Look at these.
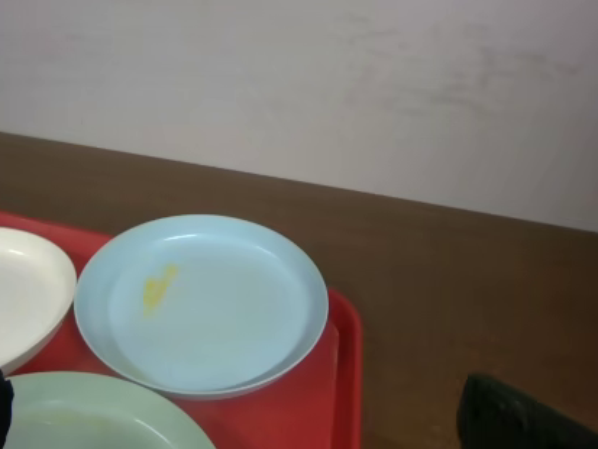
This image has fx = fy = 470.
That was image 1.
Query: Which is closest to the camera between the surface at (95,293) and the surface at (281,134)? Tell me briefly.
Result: Should be the surface at (95,293).
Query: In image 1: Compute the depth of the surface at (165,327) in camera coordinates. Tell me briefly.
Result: Looks like 33.4 centimetres.
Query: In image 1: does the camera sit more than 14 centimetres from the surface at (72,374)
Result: Yep
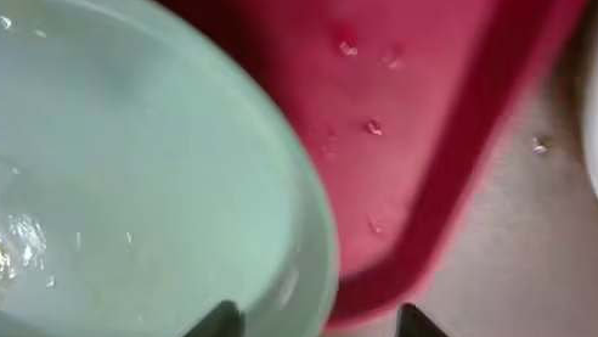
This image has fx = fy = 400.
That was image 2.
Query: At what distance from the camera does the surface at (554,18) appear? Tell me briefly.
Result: The depth is 9.7 centimetres.
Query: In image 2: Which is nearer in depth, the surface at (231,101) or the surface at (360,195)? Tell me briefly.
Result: The surface at (231,101) is the nearer one.
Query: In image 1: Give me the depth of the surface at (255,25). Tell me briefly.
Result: Depth: 54.4 centimetres.
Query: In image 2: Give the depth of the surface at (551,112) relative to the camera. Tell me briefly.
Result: Its depth is about 13.0 centimetres.
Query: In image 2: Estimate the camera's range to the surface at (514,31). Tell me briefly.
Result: Approximately 10.7 centimetres.
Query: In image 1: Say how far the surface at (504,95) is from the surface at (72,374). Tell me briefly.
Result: I get 51.7 centimetres.
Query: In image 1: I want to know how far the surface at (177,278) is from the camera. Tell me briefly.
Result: 37.5 centimetres from the camera.
